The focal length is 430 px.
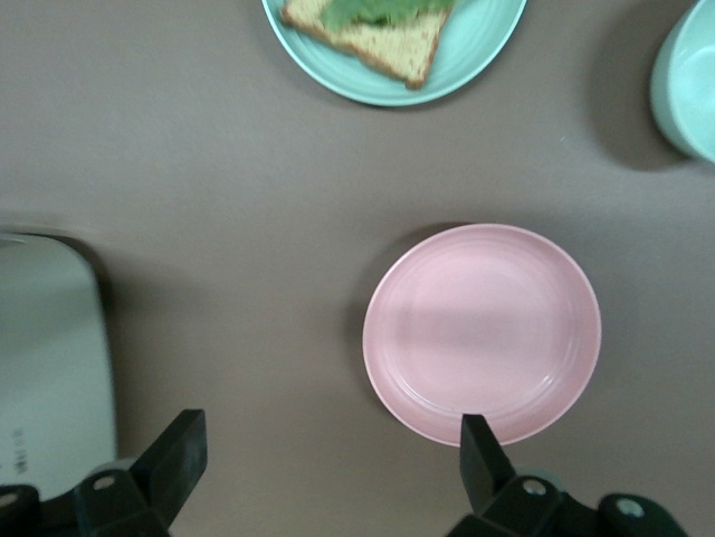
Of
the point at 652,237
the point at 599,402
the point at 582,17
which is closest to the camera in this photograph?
the point at 582,17

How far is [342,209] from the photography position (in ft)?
1.200

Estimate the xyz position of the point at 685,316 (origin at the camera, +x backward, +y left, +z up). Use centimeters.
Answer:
(-38.1, -28.8, -3.8)

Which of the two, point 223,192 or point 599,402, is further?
point 599,402

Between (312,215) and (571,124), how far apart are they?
8.83 inches

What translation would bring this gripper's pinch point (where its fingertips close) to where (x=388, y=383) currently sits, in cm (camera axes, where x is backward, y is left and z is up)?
(-21.9, -3.4, -3.5)

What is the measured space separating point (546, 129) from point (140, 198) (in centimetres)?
34.3

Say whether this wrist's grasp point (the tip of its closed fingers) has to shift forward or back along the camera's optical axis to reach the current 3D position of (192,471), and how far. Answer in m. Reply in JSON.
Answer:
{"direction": "back", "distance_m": 0.024}

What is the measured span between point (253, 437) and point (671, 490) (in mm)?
407

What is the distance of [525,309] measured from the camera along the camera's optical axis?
380mm

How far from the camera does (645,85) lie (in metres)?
0.342

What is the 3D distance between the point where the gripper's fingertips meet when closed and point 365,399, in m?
0.244

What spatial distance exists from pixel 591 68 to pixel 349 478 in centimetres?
41.7

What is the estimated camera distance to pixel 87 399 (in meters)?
0.351

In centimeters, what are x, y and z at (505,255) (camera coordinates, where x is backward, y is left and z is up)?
(-36.9, -12.3, 1.5)

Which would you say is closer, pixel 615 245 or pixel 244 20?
pixel 244 20

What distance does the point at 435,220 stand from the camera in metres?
0.367

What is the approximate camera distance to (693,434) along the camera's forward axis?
0.404 meters

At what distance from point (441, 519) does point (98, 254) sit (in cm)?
40.7

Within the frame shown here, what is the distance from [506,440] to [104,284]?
38.2 cm

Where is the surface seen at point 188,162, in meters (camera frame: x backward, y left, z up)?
(-0.358, 0.144, 0.092)

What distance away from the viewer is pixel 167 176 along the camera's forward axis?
36.1 cm

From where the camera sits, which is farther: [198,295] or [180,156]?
[198,295]

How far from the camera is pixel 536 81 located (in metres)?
0.342

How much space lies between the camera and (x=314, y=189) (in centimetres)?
36.2

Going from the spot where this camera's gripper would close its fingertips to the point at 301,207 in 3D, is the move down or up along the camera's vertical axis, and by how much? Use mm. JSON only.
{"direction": "up", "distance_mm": 118}

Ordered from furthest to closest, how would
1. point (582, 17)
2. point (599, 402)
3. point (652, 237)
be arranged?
point (599, 402) > point (652, 237) > point (582, 17)
